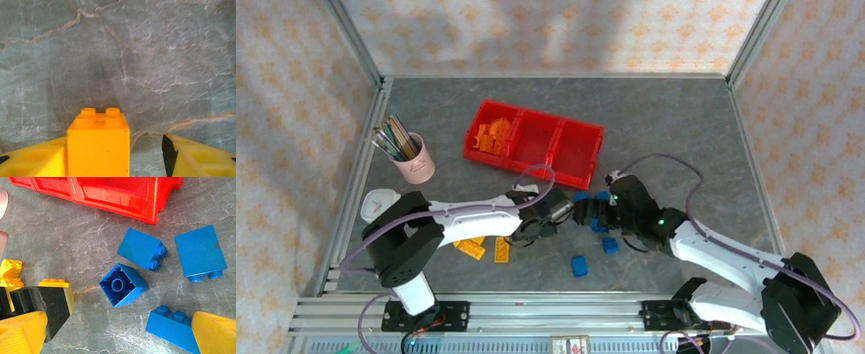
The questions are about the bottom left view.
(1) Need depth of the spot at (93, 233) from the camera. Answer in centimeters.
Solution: about 22.4 cm
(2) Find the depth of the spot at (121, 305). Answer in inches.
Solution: about 5.8 in
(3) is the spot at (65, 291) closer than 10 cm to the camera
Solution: no
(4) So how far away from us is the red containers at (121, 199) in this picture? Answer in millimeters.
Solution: about 159 mm
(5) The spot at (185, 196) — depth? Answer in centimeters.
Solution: about 16.4 cm
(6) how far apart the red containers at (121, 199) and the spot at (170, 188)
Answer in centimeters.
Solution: about 5.8 cm
